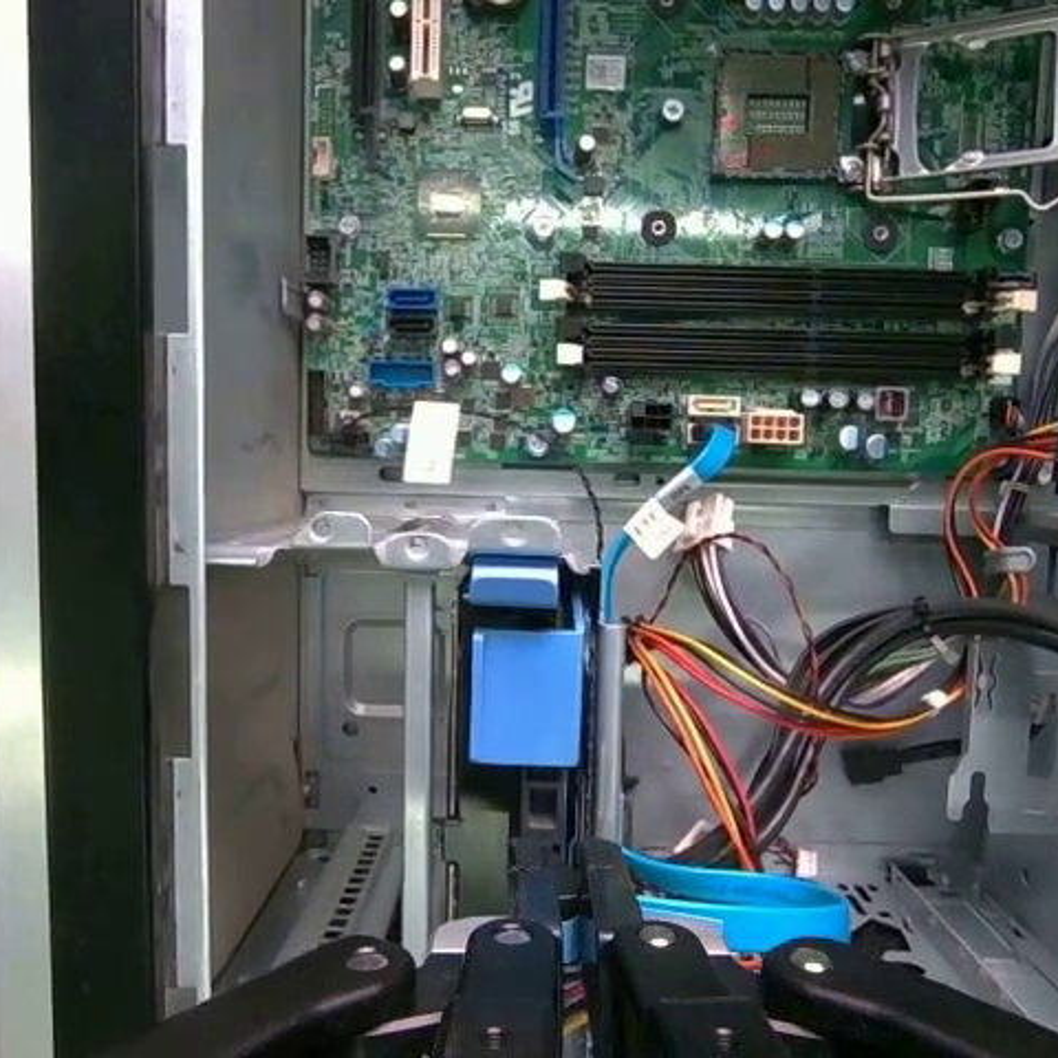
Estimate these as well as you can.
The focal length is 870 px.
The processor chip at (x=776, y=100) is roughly 3.9 centimetres across.
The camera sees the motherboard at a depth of 29.3 centimetres.
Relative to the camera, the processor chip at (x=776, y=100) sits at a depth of 28.9 centimetres.
